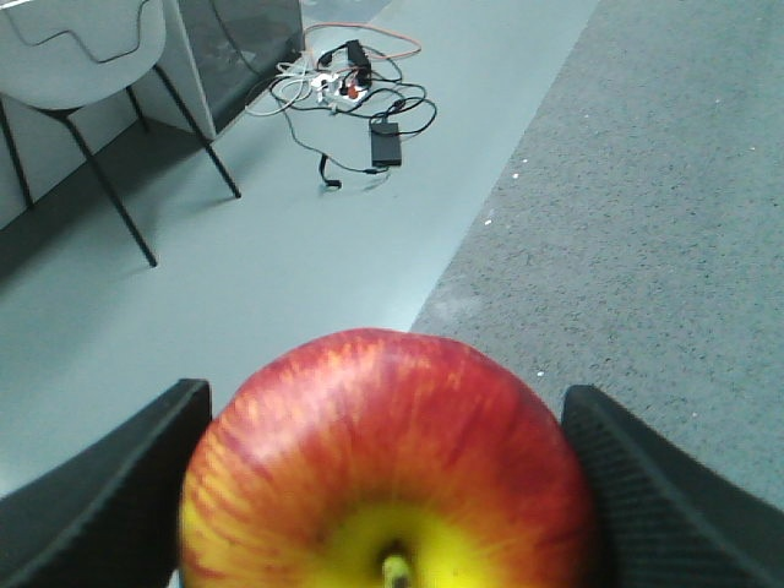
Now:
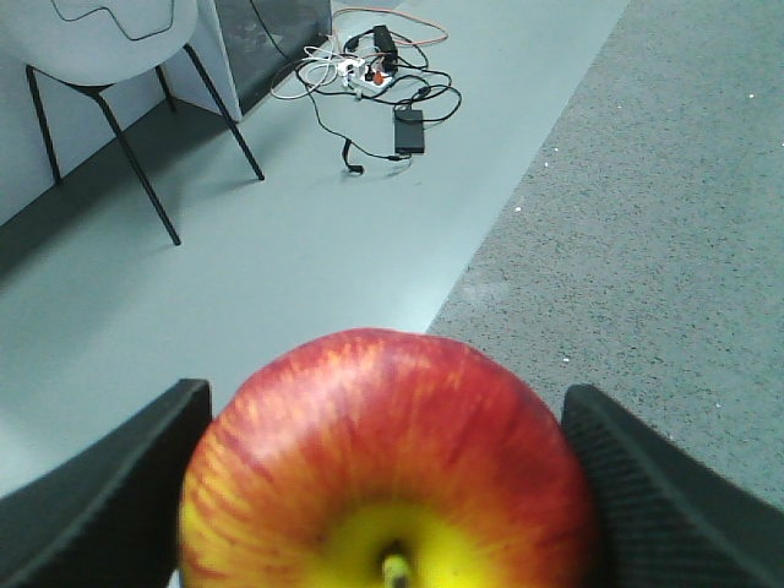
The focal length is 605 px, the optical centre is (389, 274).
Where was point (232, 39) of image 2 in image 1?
[204, 58]
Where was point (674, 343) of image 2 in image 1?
[648, 353]
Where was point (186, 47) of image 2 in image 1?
[156, 67]
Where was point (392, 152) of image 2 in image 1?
[369, 165]
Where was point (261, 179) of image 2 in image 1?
[238, 197]
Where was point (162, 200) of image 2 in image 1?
[136, 222]
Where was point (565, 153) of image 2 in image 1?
[534, 164]
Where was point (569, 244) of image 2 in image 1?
[539, 256]
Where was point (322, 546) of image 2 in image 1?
moved
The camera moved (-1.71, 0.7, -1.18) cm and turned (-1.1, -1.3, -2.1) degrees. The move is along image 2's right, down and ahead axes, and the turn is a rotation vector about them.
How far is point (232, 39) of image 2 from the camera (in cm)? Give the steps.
Match in image 1: (204, 58)
Lens distortion: small
Corrected for the turn = (204, 58) rotated by (1.1, 1.3, 2.1) degrees = (226, 40)
Disparity in x = 226 - 232 = -6 px, too small to triangulate
Depth: about 200.4 cm
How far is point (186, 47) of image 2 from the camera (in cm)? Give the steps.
Match in image 1: (156, 67)
Lens distortion: small
Corrected for the turn = (156, 67) rotated by (1.1, 1.3, 2.1) degrees = (178, 48)
Disparity in x = 178 - 186 = -8 px, too small to triangulate
Depth: about 171.4 cm
